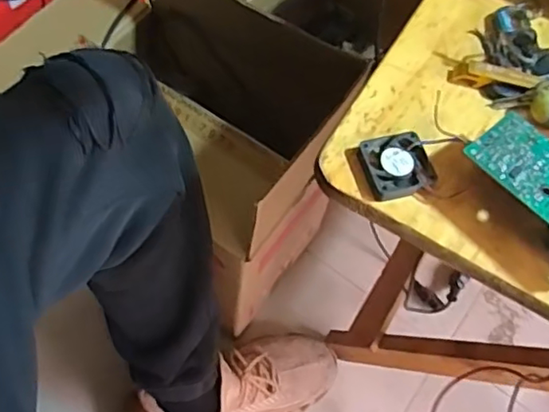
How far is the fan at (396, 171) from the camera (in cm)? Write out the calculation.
Edges: (384, 136), (408, 196)
True span ≈ 4.1 cm
Span in pixels = sqrt((408 - 384)^2 + (196 - 136)^2) = 65 px
Focal length ≈ 600 px
Depth = focal length * true span / span in pixels = 600 * 4.1 / 65 = 37.8 cm
